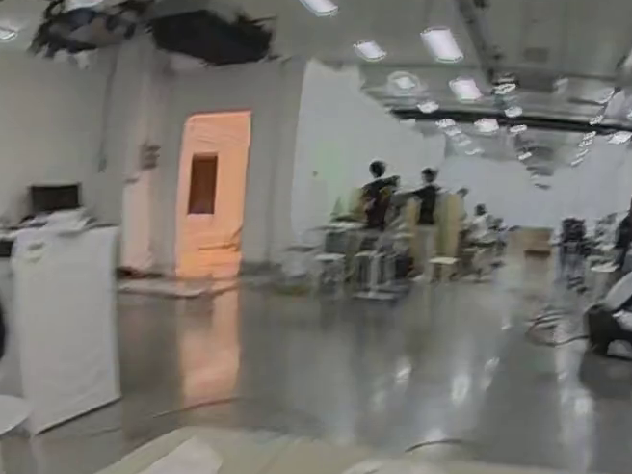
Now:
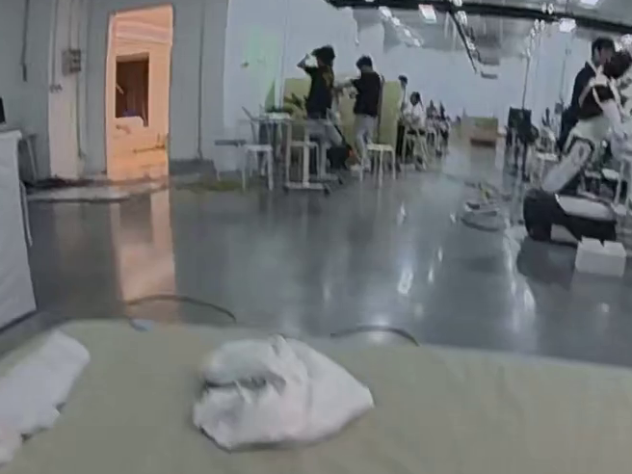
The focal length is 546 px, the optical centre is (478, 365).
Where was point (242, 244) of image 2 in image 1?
[306, 348]
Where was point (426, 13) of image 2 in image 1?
[486, 125]
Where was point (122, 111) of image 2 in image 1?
[192, 208]
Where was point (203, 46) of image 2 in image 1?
[275, 153]
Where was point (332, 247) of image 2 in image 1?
[393, 355]
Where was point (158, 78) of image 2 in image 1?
[228, 179]
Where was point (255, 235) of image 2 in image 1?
[319, 341]
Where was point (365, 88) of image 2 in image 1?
[428, 200]
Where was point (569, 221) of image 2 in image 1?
[630, 336]
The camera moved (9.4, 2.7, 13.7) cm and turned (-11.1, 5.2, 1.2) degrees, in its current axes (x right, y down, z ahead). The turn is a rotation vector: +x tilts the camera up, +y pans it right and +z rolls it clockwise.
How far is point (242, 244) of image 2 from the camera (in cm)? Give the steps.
In image 1: (306, 348)
Lens distortion: too large to triangulate
Estimated depth ≈ 340.1 cm
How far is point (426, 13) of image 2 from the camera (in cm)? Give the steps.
In image 1: (486, 125)
Lens distortion: too large to triangulate
Estimated depth ≈ 602.6 cm
